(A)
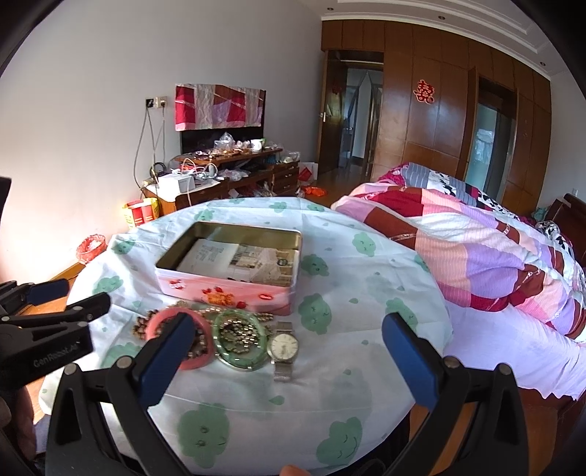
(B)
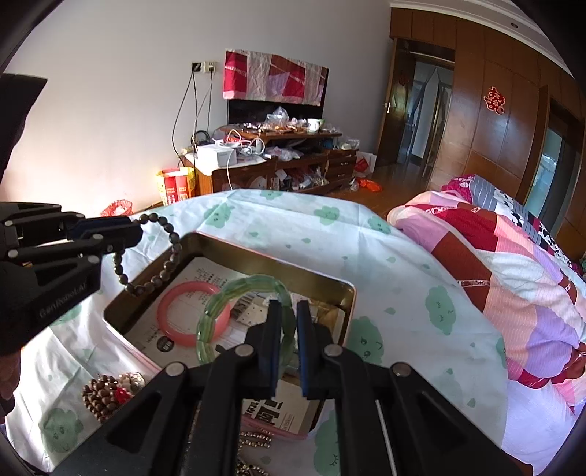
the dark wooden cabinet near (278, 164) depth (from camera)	138 centimeters
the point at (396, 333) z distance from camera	21 centimeters
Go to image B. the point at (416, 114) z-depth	313 centimeters
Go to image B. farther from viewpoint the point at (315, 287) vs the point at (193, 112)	The point at (193, 112)
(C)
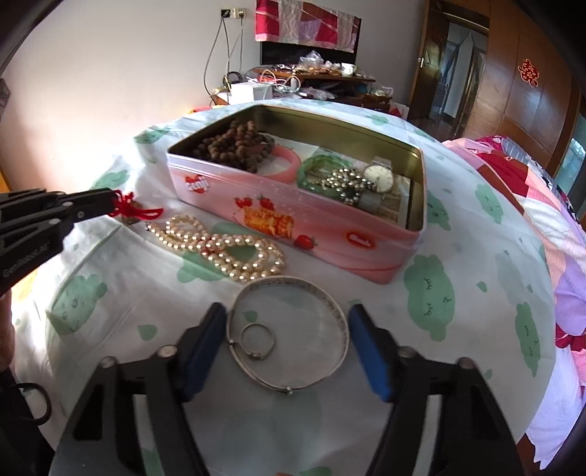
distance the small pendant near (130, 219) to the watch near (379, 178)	22 centimeters
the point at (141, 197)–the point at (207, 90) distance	144 centimeters
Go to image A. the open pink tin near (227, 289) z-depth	26 centimeters
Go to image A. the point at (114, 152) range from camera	105 centimeters
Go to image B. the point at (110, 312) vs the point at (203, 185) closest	The point at (110, 312)
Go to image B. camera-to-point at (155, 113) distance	102 centimeters
